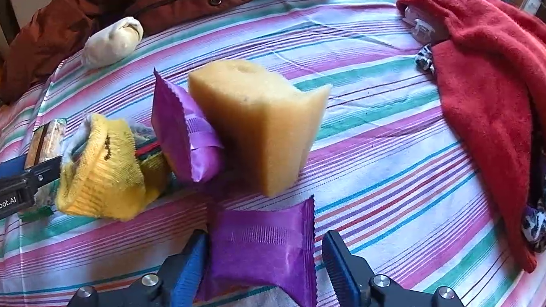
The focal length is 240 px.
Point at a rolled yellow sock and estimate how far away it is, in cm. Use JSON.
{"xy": [105, 172], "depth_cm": 9.2}
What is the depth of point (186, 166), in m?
0.087
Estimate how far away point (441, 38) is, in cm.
17.4
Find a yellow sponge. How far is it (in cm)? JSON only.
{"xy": [262, 126], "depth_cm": 9.2}
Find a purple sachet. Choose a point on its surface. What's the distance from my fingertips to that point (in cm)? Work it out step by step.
Where the fingertips would meet: pixel (267, 237), depth ≈ 12.9 cm
Purple sachet: pixel (266, 259), depth ≈ 9.8 cm
Forward = object depth - fingertip depth = 9.8 - 12.9 = -3.1 cm
Right of the fingertips ≈ -0.1 cm
Down from the fingertips ≈ 0.1 cm
Straight-line distance = √(forward² + right² + down²) = √((-3.1)² + (-0.1)² + 0.1²) = 3.1 cm
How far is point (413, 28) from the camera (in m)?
0.210
